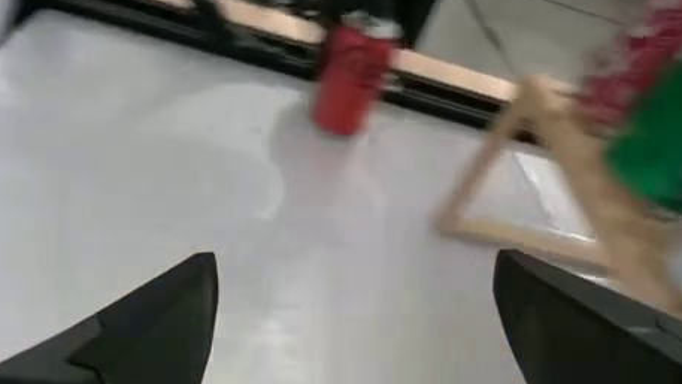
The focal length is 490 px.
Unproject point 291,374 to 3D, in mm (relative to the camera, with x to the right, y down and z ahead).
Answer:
(-33, 120, 318)

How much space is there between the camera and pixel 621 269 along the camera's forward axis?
25.2cm

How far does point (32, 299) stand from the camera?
29.3 cm

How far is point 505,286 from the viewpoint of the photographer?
103mm

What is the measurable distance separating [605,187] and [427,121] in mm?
370

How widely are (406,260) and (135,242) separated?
228 mm

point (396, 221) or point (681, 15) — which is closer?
point (681, 15)

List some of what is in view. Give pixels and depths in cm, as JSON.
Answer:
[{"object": "red can", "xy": [352, 73], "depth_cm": 48.6}]

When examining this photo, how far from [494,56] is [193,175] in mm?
3278

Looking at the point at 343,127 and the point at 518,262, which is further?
the point at 343,127

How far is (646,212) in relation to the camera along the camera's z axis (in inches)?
10.80

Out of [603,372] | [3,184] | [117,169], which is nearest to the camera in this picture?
[603,372]

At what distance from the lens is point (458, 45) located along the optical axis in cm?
330.0

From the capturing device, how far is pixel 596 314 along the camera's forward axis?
0.254 feet

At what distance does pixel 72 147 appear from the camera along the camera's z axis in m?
0.402

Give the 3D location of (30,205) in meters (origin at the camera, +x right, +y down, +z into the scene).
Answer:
(-0.230, 0.010, 0.344)

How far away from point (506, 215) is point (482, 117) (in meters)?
0.183

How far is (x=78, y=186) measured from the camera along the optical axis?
0.374m
